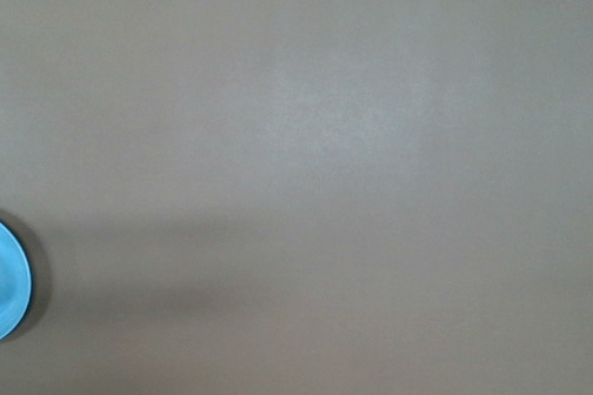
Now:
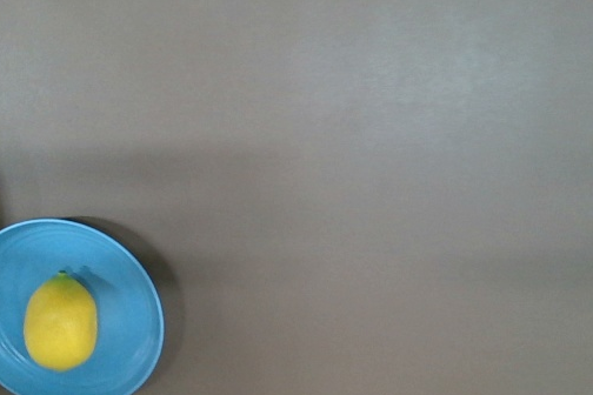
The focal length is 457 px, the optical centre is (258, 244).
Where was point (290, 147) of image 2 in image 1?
[116, 152]
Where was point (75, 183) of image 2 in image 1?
out of view
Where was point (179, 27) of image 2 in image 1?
[38, 73]
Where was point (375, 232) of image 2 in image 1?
[179, 210]
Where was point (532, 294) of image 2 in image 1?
[293, 254]
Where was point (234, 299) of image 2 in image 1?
[84, 261]
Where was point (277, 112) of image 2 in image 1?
[106, 128]
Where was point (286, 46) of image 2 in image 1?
[109, 85]
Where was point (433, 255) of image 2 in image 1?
[221, 227]
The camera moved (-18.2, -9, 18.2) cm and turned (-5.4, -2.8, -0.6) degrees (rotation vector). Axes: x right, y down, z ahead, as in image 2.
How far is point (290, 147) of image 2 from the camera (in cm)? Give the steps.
In image 1: (116, 152)
Lens distortion: small
Corrected for the turn = (116, 152) rotated by (5.4, 2.8, 0.6) degrees = (138, 106)
Disparity in x = 138 - 290 = -152 px
Pixels from centre = 138 - 258 = -120 px
Depth = (focal length * move right - pixels from centre * move ahead) / disparity = (457 * (-18.2) - (-120) * 18.2) / (-152) = (-8317.4 - (-2184)) / (-152) = -6133.4 / (-152) = 40.4 cm
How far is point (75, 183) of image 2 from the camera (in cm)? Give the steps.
In image 1: out of view, so can't triangulate
Estimated depth: about 42.0 cm
